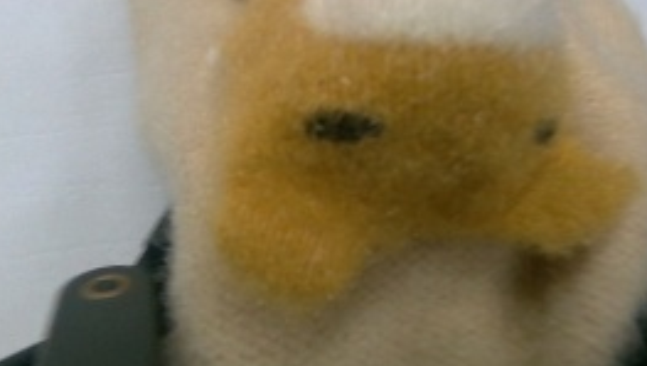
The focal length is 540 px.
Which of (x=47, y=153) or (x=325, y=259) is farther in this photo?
(x=47, y=153)

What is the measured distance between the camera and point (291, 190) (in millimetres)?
64

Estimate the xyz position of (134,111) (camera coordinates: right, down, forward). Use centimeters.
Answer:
(-4.3, -1.6, 12.3)

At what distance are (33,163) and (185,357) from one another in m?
0.07

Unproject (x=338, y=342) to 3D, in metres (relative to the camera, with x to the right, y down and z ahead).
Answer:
(0.002, 0.020, 0.067)

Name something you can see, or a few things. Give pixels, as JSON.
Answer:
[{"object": "glove", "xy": [404, 222]}]

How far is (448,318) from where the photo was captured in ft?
0.22

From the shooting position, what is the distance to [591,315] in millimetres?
69

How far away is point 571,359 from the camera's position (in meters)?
0.07

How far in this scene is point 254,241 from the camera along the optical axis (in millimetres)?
64

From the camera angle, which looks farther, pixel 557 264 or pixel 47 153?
pixel 47 153

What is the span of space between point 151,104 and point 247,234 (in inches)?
2.33

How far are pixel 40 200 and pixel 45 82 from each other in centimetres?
2.9

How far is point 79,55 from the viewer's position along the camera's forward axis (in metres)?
0.13

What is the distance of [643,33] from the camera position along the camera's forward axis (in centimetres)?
13.1

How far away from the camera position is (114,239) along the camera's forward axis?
4.42 inches

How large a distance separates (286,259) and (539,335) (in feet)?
0.12
